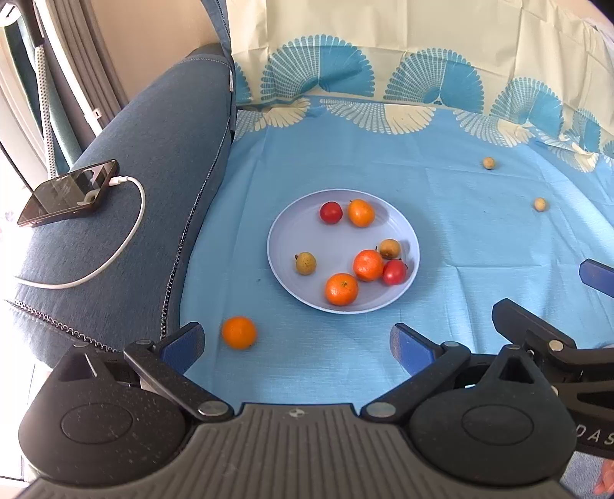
the surface at 525,368 / the surface at 519,149 distance: 66.8 centimetres
real distance the surface at 410,57 to the surface at 315,110: 26.1 centimetres
the surface at 261,270 range from camera: 36.6 centimetres
